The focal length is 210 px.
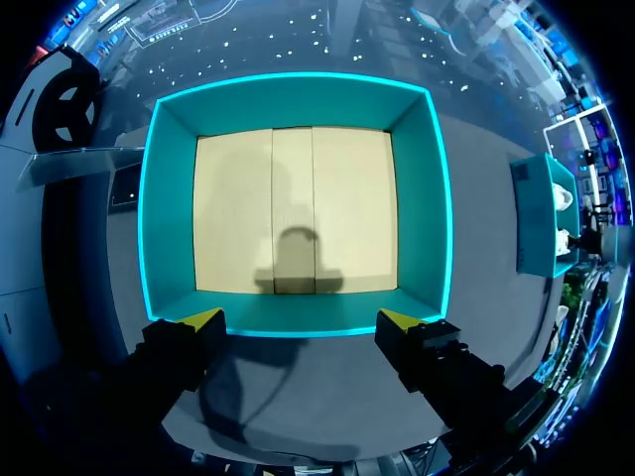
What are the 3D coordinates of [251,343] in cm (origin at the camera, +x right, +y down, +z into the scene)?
(-10.7, 19.3, 33.7)

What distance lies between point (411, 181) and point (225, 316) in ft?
1.039

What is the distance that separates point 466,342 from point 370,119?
53.2cm

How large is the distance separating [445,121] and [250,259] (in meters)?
0.493

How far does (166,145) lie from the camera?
227 millimetres

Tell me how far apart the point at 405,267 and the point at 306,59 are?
0.451 m

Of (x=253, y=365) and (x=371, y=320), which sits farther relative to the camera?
(x=253, y=365)

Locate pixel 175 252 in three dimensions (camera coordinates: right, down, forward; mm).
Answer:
(-203, 23, 269)

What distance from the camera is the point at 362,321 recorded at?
0.216 meters

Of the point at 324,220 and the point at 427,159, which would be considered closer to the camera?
the point at 427,159

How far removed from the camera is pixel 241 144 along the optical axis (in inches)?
12.71

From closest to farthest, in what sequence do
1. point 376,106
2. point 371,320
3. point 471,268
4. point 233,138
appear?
point 371,320
point 376,106
point 233,138
point 471,268

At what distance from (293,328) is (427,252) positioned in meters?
0.194

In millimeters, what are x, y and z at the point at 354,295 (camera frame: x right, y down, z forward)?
(70, 91, 320)

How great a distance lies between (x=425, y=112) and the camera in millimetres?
211

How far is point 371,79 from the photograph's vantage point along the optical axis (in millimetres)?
200

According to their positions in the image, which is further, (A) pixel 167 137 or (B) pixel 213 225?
(B) pixel 213 225

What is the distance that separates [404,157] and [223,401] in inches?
23.94

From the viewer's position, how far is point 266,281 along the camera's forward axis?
331 millimetres

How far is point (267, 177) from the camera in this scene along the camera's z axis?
1.073 ft

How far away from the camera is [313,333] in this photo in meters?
0.198

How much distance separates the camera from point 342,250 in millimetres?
335

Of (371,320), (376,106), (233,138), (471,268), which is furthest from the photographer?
(471,268)
